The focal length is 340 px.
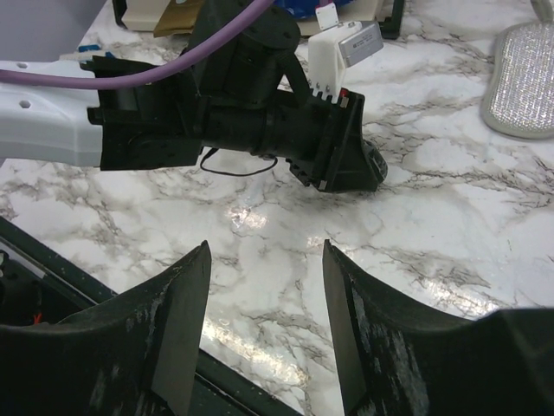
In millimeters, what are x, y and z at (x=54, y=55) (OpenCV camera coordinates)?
(-449, -308, 672)

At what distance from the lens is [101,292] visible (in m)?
0.49

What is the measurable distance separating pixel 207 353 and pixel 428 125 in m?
0.39

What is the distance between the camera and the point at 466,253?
0.36 m

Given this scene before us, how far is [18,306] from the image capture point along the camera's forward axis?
1.553 feet

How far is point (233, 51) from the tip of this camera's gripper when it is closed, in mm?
152

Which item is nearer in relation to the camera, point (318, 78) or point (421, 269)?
point (318, 78)

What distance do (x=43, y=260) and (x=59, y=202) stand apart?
0.10 metres

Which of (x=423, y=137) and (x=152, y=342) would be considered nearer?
(x=152, y=342)

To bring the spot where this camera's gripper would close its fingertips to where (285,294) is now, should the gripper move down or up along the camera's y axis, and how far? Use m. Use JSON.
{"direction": "down", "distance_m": 0.082}

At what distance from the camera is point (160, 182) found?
20.28 inches

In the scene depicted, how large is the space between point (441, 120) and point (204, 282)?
0.39 meters

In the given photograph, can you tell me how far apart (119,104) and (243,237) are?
24.6cm

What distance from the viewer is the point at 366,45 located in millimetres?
290

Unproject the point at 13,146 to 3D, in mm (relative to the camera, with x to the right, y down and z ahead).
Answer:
(-175, -41, 221)

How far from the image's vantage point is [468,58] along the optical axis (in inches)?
16.98

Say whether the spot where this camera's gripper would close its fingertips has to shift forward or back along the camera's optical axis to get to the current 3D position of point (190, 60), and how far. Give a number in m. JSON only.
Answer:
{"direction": "forward", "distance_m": 0.065}

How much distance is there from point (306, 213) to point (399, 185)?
0.12 m

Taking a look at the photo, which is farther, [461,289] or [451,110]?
[451,110]

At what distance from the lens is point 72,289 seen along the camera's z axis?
0.50 m

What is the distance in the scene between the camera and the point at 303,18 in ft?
1.57

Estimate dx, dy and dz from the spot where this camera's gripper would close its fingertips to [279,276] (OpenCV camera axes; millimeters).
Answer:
(6, 61, 269)

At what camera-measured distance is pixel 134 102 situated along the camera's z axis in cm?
24.3

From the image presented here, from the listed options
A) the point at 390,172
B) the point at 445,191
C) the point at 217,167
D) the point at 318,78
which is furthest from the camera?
the point at 217,167

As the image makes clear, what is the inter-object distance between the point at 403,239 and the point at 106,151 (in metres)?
0.31

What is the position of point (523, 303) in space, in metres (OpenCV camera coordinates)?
(0.244, 0.094, 0.336)

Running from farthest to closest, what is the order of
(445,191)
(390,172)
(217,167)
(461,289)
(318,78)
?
(217,167) → (390,172) → (445,191) → (461,289) → (318,78)
